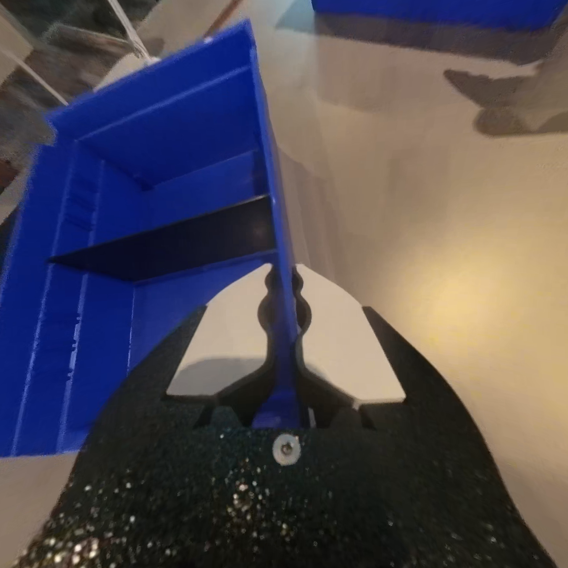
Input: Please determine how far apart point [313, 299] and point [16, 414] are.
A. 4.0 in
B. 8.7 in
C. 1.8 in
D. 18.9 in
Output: B.
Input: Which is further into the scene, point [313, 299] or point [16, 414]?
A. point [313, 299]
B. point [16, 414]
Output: B.
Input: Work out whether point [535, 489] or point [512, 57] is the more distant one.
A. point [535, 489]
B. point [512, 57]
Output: B.
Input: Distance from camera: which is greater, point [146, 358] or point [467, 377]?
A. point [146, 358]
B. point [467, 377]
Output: B.
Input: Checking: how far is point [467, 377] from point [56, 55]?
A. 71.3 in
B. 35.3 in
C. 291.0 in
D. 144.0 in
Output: D.
